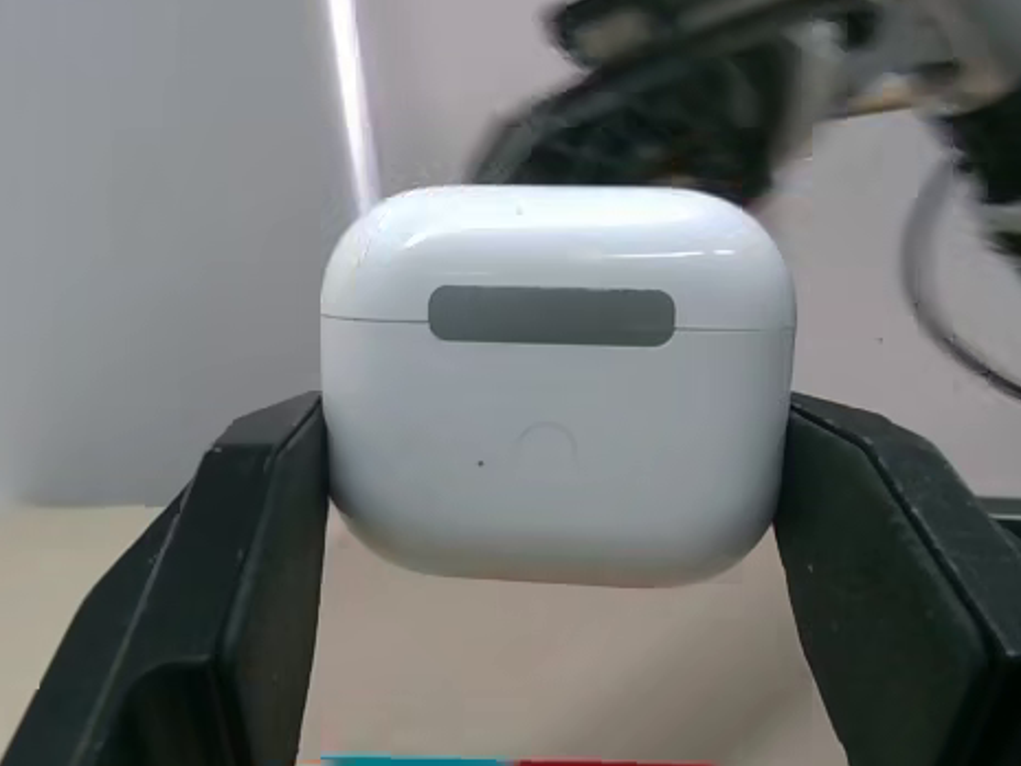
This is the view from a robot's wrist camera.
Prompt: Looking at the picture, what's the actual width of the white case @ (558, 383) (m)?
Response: approx. 0.049 m

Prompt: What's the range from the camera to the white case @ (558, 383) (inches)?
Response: approx. 3.5 in

